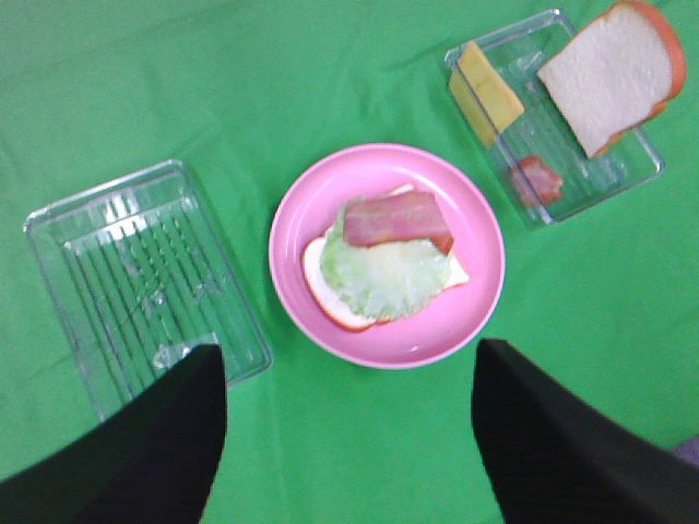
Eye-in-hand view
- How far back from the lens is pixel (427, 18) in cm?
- 58.5 cm.
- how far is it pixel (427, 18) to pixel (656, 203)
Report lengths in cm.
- 30.7 cm.
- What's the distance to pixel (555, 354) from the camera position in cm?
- 50.1 cm.
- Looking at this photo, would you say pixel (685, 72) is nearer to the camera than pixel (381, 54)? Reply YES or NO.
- YES.
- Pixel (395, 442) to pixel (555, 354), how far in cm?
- 16.9 cm.
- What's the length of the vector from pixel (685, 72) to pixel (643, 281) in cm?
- 19.6 cm.
